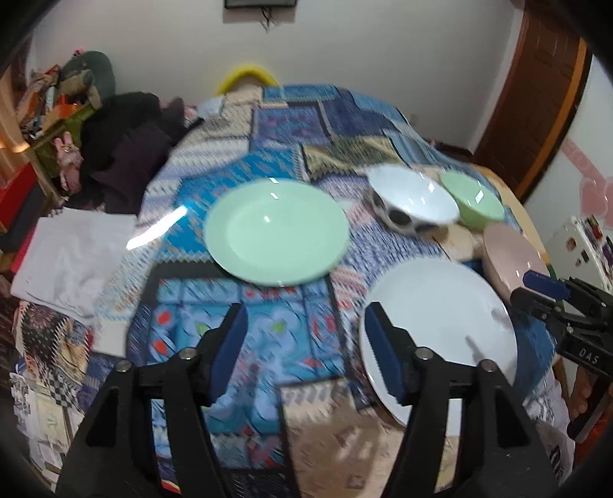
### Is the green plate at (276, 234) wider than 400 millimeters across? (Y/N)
N

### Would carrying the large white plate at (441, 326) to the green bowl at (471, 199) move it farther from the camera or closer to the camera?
Farther

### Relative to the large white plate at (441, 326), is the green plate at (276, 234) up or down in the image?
Up

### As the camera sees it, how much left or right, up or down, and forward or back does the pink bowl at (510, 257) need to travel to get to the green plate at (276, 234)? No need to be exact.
Left by 352 millimeters, up by 31 millimeters, forward by 27 millimeters

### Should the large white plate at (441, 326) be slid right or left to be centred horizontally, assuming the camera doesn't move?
Left

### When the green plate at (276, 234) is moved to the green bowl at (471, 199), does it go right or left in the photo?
Right

